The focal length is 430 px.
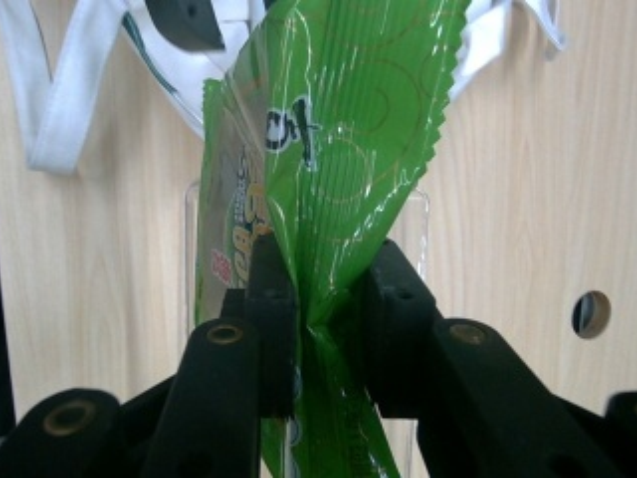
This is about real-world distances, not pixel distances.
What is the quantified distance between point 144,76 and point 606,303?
1.563 feet

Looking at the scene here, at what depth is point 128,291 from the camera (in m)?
0.306

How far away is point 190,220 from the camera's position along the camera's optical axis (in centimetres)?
31.5

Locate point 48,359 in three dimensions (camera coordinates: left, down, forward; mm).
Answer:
(193, 86, 293)

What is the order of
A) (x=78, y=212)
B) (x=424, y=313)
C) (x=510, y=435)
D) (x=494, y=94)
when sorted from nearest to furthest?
(x=510, y=435) → (x=424, y=313) → (x=78, y=212) → (x=494, y=94)

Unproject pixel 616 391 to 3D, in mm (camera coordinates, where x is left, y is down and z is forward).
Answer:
(-306, 158, 473)

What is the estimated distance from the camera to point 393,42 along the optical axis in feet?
0.252

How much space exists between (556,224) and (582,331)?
4.59 inches

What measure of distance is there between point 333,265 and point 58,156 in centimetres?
22.6

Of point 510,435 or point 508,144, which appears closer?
point 510,435

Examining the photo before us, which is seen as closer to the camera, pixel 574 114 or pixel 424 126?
pixel 424 126

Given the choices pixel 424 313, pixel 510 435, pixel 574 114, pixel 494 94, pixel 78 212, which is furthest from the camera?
pixel 574 114

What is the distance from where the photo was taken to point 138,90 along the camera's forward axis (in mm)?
294

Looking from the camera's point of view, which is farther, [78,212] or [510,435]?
[78,212]

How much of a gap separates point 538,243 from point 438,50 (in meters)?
0.388

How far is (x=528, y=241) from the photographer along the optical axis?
0.415 metres

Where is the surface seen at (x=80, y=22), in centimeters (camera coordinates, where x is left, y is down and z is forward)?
(12.0, -11.0, 20.8)

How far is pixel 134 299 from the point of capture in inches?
12.13

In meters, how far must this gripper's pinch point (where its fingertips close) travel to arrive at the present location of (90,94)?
0.190

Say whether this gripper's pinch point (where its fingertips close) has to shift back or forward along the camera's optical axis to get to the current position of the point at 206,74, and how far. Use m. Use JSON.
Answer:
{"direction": "forward", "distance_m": 0.105}

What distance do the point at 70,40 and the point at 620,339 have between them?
0.543 m

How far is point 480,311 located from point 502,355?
1.191 ft

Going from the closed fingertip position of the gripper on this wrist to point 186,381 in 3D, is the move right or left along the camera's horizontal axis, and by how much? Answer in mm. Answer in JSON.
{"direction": "left", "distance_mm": 17}

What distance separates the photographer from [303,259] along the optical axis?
3.35 inches

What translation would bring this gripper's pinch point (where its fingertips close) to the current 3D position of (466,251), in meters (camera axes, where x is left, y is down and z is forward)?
(-0.131, 0.005, 0.282)

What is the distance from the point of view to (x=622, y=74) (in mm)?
427

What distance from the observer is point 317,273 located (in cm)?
8.5
